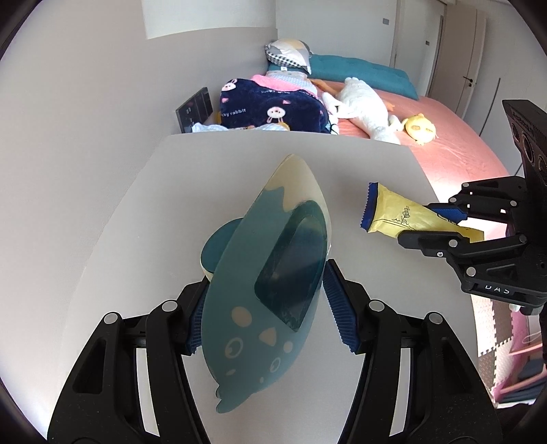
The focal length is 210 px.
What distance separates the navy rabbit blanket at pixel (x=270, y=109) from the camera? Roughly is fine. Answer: 0.49 m.
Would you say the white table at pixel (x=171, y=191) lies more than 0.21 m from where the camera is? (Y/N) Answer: Y.
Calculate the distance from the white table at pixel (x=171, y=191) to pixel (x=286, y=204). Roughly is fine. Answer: 0.25 m.
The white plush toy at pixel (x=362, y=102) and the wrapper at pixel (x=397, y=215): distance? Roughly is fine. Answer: 0.97 m.
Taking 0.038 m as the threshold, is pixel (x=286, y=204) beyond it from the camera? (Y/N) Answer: Y.
